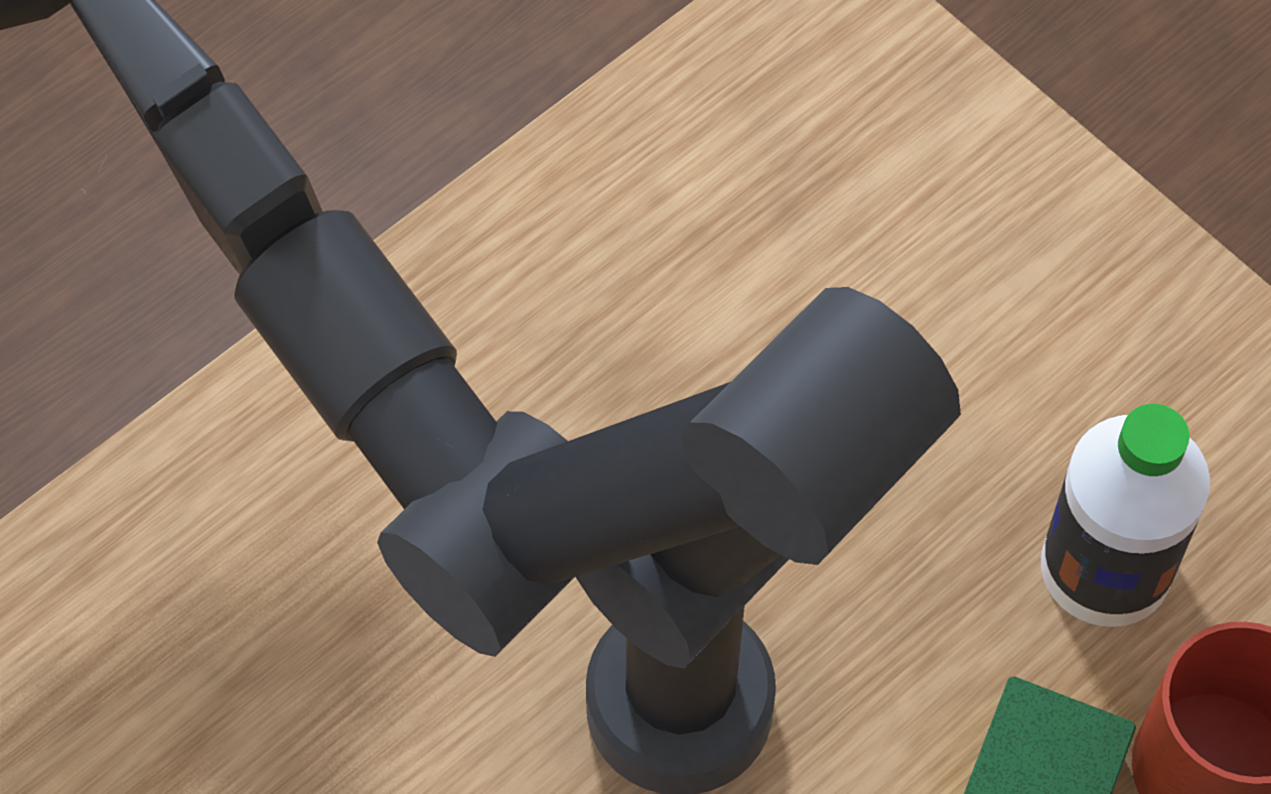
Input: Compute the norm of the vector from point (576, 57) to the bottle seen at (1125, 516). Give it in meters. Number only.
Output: 1.19
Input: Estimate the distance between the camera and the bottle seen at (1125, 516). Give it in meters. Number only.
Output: 1.27
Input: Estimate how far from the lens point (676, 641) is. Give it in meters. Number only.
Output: 1.16
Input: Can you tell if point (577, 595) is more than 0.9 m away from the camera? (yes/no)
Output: Yes.
